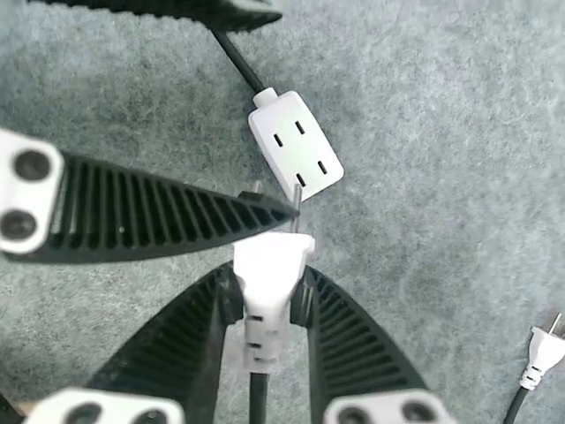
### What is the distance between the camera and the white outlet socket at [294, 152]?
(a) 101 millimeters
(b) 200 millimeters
b

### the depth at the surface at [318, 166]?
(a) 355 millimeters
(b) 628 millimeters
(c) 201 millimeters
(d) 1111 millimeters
c

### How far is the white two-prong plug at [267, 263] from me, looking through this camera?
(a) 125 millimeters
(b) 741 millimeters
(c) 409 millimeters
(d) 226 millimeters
a

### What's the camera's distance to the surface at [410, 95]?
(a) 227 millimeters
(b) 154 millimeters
a

